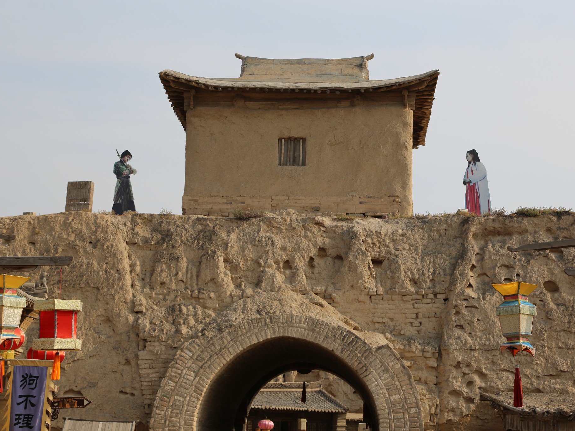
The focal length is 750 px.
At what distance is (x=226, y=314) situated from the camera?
12426 mm

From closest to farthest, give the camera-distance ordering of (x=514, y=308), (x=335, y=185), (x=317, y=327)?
(x=514, y=308) < (x=317, y=327) < (x=335, y=185)

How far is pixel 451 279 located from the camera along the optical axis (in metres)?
12.6

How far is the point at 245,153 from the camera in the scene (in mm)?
14863

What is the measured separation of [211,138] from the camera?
49.1ft

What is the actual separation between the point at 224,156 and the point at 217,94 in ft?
4.16

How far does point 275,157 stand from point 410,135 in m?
2.79

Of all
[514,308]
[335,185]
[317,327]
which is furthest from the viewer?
[335,185]

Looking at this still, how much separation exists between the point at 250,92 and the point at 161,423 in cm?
672

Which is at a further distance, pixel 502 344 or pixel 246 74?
pixel 246 74

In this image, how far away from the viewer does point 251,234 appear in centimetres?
1322

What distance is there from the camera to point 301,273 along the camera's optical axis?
42.2 ft

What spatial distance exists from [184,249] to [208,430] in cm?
329

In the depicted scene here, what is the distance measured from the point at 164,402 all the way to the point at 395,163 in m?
6.45

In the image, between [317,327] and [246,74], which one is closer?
[317,327]

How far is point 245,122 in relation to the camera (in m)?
15.0

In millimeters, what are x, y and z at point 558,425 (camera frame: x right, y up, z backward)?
(3842, -2976, -10548)

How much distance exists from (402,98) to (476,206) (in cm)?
684

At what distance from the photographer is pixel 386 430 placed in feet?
37.1

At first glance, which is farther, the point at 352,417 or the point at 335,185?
the point at 352,417

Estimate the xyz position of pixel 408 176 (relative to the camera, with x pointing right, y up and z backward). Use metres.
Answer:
(2.38, 0.77, -14.65)

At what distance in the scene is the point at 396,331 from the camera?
12.4m

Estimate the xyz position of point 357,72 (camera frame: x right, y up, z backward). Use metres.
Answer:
(1.54, 3.15, -16.35)
